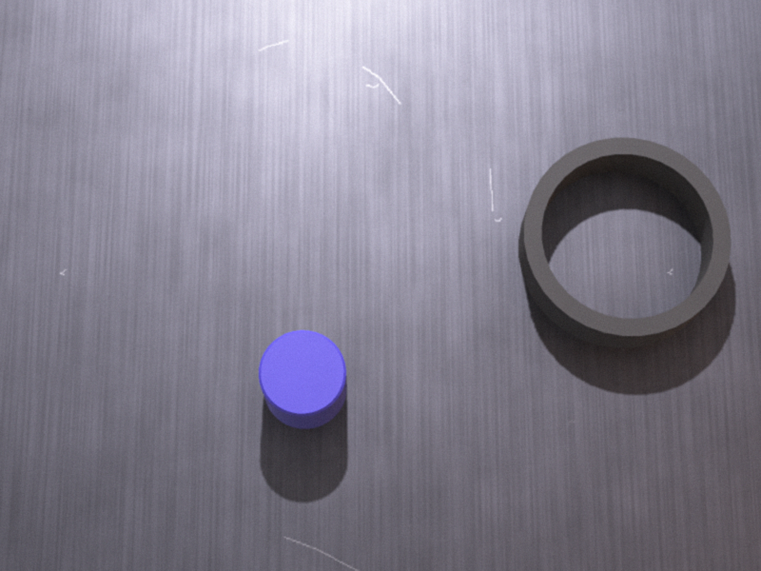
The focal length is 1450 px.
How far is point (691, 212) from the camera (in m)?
0.66
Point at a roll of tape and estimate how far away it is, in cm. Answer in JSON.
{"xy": [660, 172], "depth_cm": 65.8}
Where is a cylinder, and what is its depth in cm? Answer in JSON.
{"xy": [303, 379], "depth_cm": 60.9}
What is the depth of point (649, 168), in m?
0.66
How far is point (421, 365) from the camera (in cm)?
64.7
